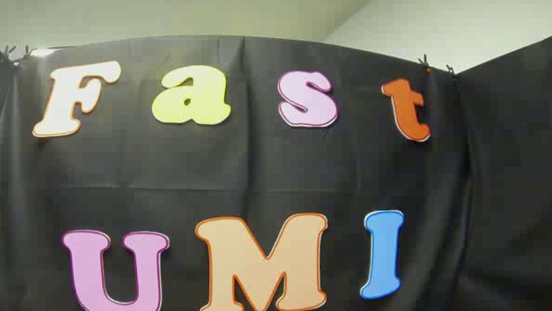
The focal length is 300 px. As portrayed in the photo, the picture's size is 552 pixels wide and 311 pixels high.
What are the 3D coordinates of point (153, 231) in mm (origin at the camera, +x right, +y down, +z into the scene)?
(-307, 214, 671)

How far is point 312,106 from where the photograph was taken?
2.987ft

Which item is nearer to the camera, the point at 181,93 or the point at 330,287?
the point at 330,287

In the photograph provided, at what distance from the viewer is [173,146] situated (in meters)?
0.766

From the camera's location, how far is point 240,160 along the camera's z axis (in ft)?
2.583

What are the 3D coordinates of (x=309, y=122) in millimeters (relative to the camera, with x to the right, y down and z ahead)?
(104, -114, 889)

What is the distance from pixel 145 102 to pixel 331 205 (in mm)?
625

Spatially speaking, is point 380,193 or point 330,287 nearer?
point 330,287

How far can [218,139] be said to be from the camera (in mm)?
799

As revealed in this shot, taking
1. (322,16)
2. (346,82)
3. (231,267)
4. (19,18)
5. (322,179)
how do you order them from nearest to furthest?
1. (231,267)
2. (322,179)
3. (346,82)
4. (19,18)
5. (322,16)

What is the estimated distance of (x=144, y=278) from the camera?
0.622m

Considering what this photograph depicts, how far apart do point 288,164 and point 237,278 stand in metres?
0.368

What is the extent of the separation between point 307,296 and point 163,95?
76.4cm

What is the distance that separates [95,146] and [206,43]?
53.3 centimetres

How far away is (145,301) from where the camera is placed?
60.5 centimetres

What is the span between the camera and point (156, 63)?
0.865m

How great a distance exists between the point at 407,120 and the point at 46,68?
4.179 feet

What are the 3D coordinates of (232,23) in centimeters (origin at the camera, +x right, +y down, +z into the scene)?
(-29.3, -128.5, 226.6)

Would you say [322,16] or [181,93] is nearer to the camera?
[181,93]

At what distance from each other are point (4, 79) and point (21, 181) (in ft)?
1.631

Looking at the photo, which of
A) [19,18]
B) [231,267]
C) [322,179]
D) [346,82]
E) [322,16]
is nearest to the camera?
[231,267]

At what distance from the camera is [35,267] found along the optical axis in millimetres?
563

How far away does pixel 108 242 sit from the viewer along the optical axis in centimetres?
63.4
